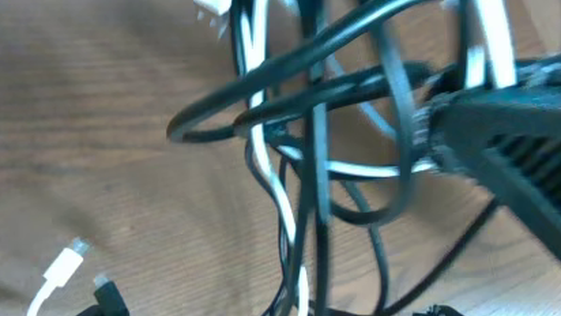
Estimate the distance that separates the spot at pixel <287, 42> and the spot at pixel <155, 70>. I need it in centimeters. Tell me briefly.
Approximately 16.0 cm.

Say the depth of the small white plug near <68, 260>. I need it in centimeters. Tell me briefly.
31.6 cm, roughly.

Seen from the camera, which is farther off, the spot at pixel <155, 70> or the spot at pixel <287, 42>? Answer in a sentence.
The spot at pixel <287, 42> is more distant.

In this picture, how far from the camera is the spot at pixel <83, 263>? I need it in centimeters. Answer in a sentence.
That's 32.0 cm.

